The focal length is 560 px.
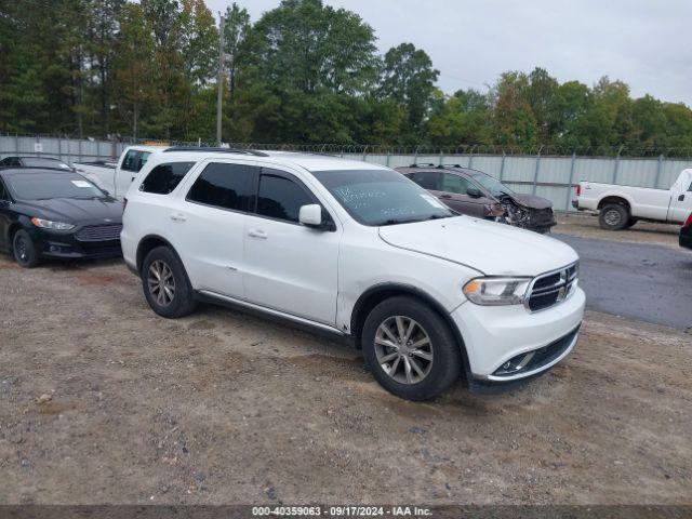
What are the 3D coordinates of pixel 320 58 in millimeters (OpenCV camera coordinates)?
(-2637, -20819, 58625)

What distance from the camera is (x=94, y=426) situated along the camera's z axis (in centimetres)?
378

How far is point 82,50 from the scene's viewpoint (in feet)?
161

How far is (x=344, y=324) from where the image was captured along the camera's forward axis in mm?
4488

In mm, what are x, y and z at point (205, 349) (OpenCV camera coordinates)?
(-1290, 832, 5203)

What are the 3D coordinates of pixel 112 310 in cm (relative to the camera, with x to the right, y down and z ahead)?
(-264, 58, 640)

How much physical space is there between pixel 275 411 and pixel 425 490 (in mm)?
1302

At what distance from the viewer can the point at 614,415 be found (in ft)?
13.7

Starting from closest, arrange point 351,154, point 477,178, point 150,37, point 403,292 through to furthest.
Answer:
point 403,292 → point 477,178 → point 351,154 → point 150,37

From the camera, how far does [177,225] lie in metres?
5.75

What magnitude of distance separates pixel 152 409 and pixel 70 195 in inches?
253

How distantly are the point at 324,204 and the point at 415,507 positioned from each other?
2467 millimetres

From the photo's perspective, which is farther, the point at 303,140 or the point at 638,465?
the point at 303,140

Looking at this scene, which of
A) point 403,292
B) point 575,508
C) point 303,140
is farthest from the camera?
point 303,140

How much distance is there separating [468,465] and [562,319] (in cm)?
135

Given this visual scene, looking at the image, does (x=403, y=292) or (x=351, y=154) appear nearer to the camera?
(x=403, y=292)

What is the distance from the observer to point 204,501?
304 cm

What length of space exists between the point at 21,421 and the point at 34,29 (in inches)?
2306

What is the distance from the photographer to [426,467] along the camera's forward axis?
3414 mm

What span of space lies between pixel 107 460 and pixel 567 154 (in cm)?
2231

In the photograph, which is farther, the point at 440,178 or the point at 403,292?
the point at 440,178

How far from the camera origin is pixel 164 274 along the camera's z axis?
601 cm

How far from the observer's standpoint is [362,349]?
4.42 meters
